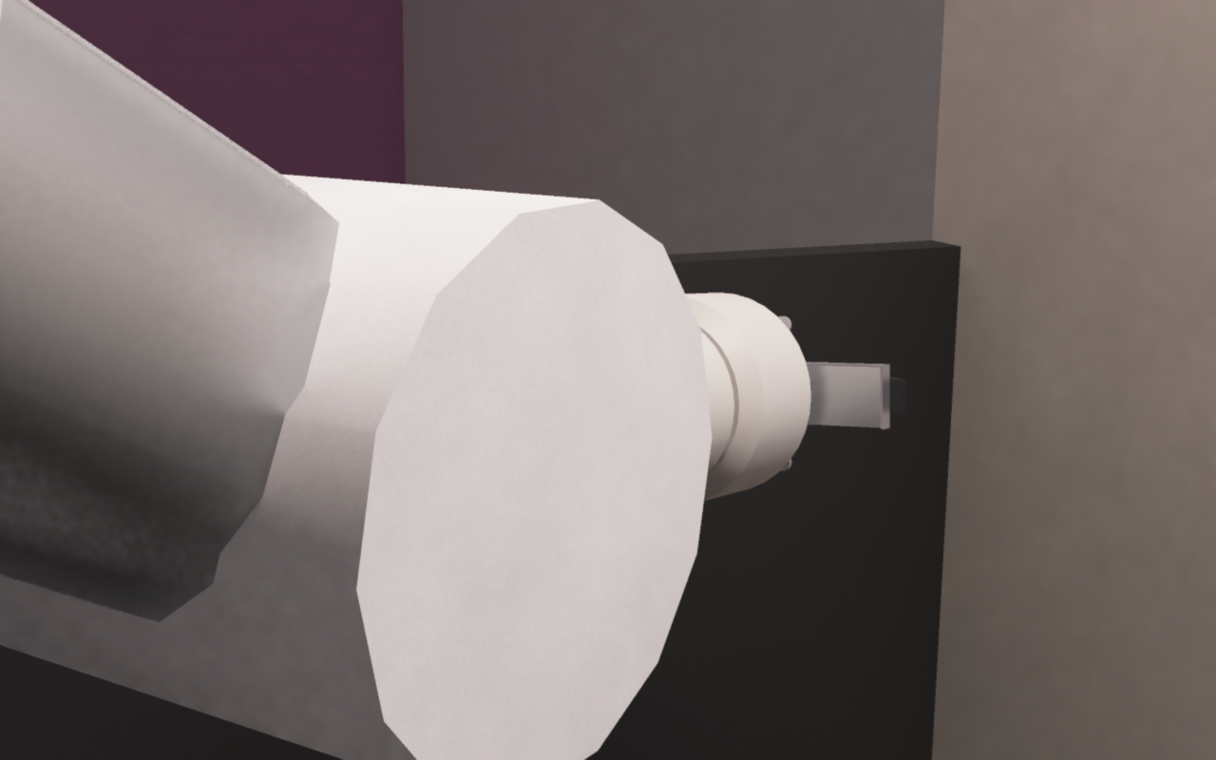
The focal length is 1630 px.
1. What's the distance between the point at (272,159) and the point at (242,731), in centimeters?
355.2
2. What depth does the camera see the point at (83,83) at, in centimeters?
22.7
3. Guess how far the point at (540,360) is from the lens. Measure in centimeters.
27.8
4. Which is closer to the camera if you compare the point at (279,415) and the point at (242,731)?
point at (279,415)
5. camera to the point at (272,159) distance pls
Measure in centimeters.
400.2
